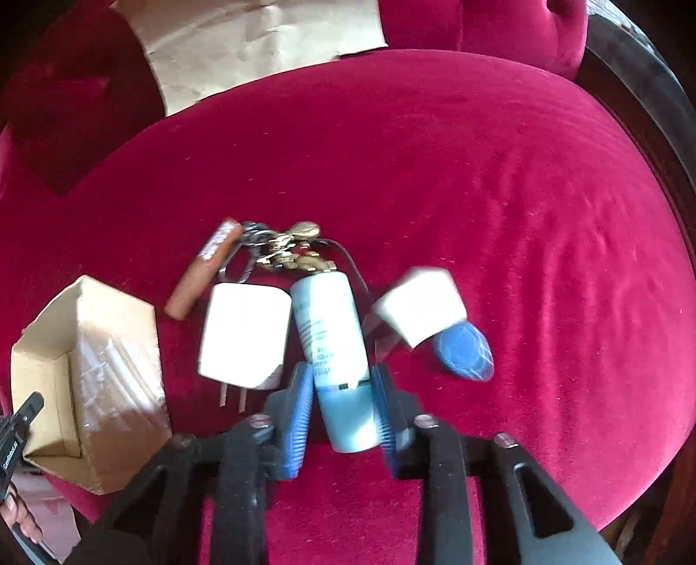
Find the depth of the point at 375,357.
13.5 centimeters
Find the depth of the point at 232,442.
6.6 centimeters
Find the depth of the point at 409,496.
11.2 centimeters
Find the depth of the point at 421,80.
19.0 centimeters
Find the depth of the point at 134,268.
17.4 centimeters
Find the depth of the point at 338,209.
16.0 centimeters
